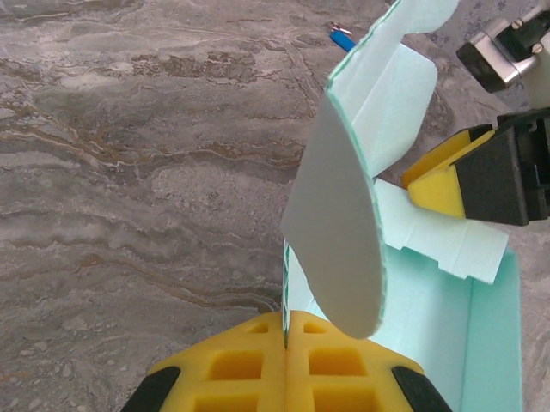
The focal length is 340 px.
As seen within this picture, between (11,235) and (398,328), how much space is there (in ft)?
0.766

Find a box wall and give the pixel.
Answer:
[285,284]

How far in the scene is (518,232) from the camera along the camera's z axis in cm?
35.8

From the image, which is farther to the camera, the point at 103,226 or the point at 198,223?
the point at 198,223

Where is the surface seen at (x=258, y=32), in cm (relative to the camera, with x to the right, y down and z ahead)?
(-2.3, -19.2, 36.9)

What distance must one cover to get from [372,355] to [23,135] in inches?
9.37

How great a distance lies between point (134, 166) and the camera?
8.88 inches

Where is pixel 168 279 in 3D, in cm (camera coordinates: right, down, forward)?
(-6.4, 4.2, 19.6)

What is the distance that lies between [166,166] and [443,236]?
0.643 ft

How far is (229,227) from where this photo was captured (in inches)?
8.99

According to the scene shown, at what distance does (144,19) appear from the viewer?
1.011 feet

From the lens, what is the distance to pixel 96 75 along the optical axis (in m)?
0.253

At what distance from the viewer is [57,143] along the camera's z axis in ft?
0.697

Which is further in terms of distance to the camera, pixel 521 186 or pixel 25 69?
pixel 25 69

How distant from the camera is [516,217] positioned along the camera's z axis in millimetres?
198

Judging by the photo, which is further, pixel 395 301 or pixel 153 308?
pixel 395 301

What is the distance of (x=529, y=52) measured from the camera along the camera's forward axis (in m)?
0.201
